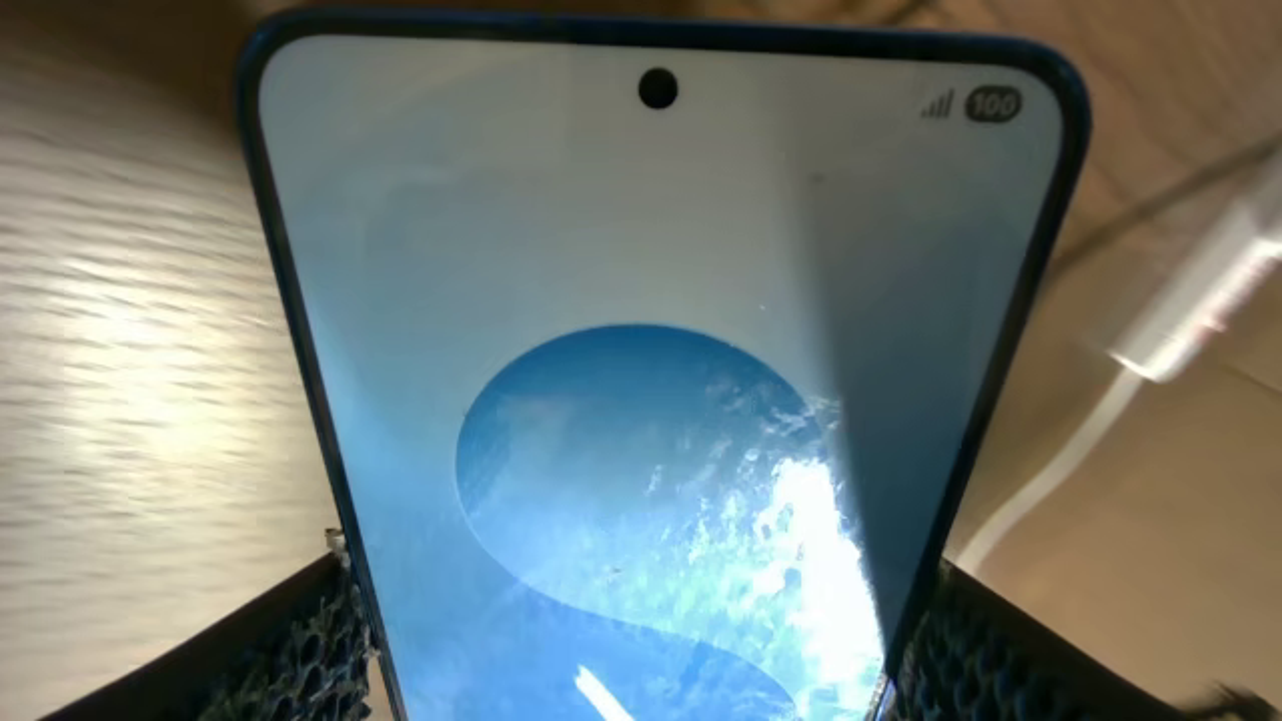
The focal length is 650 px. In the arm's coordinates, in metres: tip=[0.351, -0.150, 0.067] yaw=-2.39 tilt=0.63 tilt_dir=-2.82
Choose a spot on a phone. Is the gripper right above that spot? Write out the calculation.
Phone: pixel (662, 381)
Where the gripper would land: (639, 590)
Offset right in the image ≈ 0.003 m
Offset up in the image ≈ 0.040 m
Image right, in the arm's axes = (cos(yaw), sin(yaw)) = (cos(-2.39), sin(-2.39)) = (-0.731, -0.683)
Image up, in the arm's axes = (-sin(yaw), cos(yaw)) = (0.683, -0.731)
Move = offset right · image right + offset up · image up = 0.003 · (-0.731, -0.683) + 0.040 · (0.683, -0.731) = (0.025, -0.031) m
Target = tip + move = (0.351, -0.150) + (0.025, -0.031) = (0.376, -0.181) m
Distance to move = √(0.025² + (-0.031)²) = 0.040 m
Lined up (within 0.02 m)? 0.040 ≥ 0.02, so no
